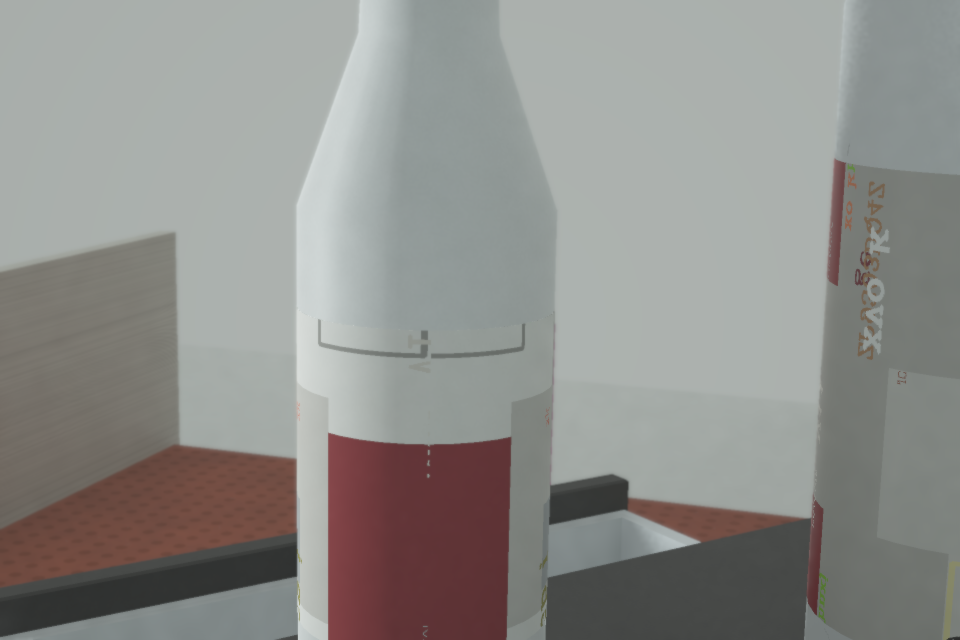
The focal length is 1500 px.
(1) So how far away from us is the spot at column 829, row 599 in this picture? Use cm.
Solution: 35.8 centimeters
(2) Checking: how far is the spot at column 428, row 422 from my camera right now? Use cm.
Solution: 32.4 centimeters
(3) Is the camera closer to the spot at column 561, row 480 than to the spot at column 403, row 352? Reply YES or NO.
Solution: NO
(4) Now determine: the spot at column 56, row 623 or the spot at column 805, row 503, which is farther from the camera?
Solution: the spot at column 805, row 503
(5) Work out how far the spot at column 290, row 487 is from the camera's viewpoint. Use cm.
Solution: 163.8 centimeters
